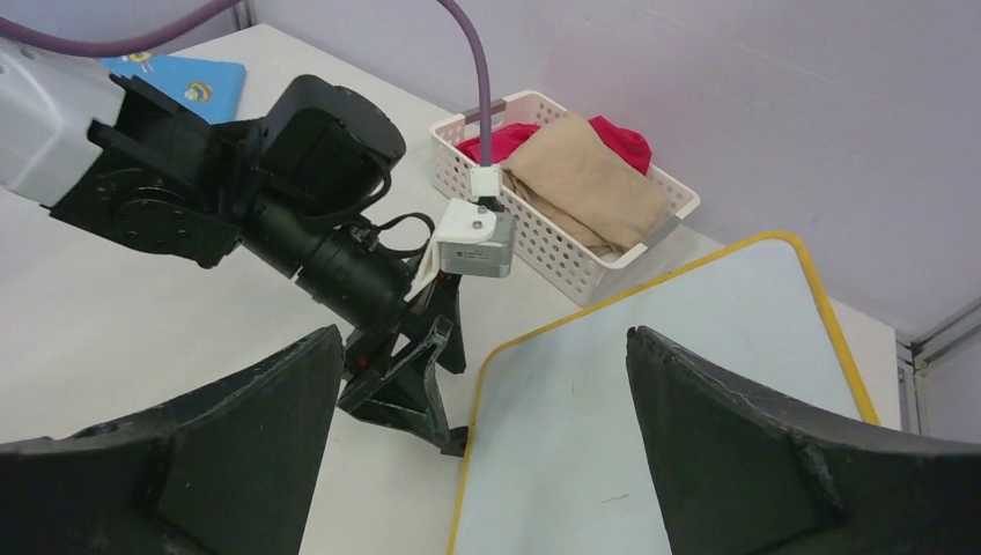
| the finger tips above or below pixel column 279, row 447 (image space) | Above. |
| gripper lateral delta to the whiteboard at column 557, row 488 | 46 millimetres to the right. |
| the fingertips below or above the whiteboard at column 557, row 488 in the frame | Above. |
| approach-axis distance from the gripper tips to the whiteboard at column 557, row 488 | 17 millimetres. |
